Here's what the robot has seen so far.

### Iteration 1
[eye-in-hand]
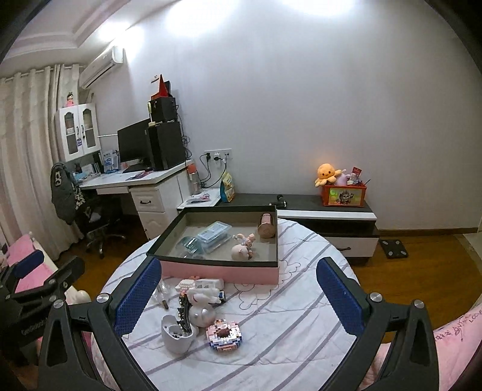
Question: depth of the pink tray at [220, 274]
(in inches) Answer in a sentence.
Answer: From where the picture was taken, the pink tray at [220, 274] is about 13.4 inches away.

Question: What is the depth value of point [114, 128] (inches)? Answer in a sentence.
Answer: The distance between the lens and point [114, 128] is 68.2 inches.


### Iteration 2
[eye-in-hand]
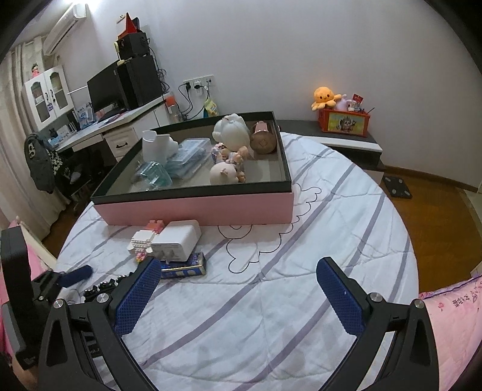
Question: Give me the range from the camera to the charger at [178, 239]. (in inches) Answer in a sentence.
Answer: The charger at [178, 239] has a depth from the camera of 6.9 inches.

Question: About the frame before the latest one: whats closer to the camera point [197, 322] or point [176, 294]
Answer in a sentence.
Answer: Looking at point [197, 322] and point [176, 294], what sits nearer the lens is point [197, 322].

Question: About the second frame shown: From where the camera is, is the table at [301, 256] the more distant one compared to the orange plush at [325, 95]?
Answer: No


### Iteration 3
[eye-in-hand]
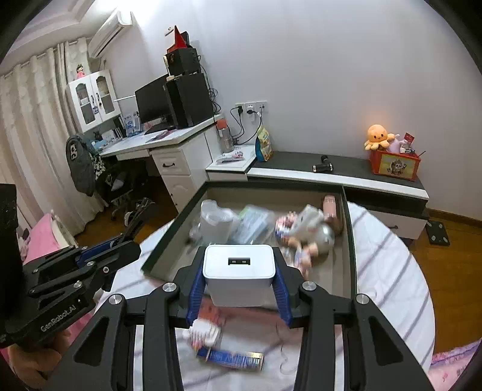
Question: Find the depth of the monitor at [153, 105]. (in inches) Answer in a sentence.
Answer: The monitor at [153, 105] sits 52.8 inches from the camera.

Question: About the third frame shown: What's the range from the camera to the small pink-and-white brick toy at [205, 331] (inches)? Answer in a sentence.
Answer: The z-distance from the camera to the small pink-and-white brick toy at [205, 331] is 7.1 inches.


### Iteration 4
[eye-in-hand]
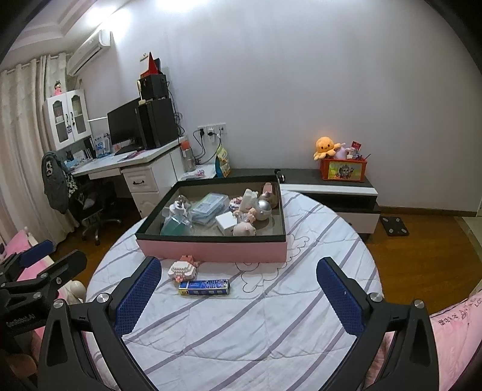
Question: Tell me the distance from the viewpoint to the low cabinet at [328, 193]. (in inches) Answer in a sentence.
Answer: Along the camera's viewing axis, the low cabinet at [328, 193] is 42.0 inches out.

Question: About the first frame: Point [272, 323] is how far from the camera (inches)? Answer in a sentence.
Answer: Point [272, 323] appears at a camera distance of 9.9 inches.

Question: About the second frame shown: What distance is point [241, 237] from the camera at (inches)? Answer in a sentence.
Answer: By my estimate, point [241, 237] is 8.1 inches from the camera.

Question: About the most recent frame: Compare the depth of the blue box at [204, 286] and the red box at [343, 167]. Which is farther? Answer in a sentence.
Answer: In terms of distance to the camera, between the blue box at [204, 286] and the red box at [343, 167] the larger belongs to the red box.

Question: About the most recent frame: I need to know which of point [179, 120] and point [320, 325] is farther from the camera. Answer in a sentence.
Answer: Between point [179, 120] and point [320, 325], the one lying at greater depth is point [179, 120].

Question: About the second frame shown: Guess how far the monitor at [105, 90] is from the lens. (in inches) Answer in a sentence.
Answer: The estimated depth of the monitor at [105, 90] from the camera is 41.5 inches.

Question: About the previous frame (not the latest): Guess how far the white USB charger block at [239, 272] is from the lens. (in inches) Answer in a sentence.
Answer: The depth of the white USB charger block at [239, 272] is 3.6 inches.

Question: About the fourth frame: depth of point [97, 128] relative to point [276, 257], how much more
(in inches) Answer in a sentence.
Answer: The depth offset of point [97, 128] relative to point [276, 257] is 54.6 inches.

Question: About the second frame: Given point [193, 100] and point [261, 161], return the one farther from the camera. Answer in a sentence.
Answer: Of point [193, 100] and point [261, 161], the one with the larger depth is point [193, 100].

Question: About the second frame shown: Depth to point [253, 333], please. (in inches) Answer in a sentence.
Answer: Seen from the camera, point [253, 333] lies at a depth of 5.1 inches.

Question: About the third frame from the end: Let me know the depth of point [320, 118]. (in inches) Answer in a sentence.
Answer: Looking through the camera, point [320, 118] is about 41.3 inches away.

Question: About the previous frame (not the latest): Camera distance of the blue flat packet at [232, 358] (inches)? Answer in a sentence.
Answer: The distance from the camera to the blue flat packet at [232, 358] is 6.3 inches.

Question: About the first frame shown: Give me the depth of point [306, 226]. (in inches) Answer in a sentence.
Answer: The camera sees point [306, 226] at a depth of 46.5 inches.

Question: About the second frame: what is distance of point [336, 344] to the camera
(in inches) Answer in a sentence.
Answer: Point [336, 344] has a depth from the camera of 4.1 inches.

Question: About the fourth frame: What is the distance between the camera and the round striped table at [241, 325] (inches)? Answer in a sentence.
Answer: The distance from the camera to the round striped table at [241, 325] is 8.3 inches.

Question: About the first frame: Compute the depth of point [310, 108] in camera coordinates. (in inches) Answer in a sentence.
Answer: Looking through the camera, point [310, 108] is about 45.8 inches away.

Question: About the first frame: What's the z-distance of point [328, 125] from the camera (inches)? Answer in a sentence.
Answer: From the lens, point [328, 125] is about 46.4 inches away.

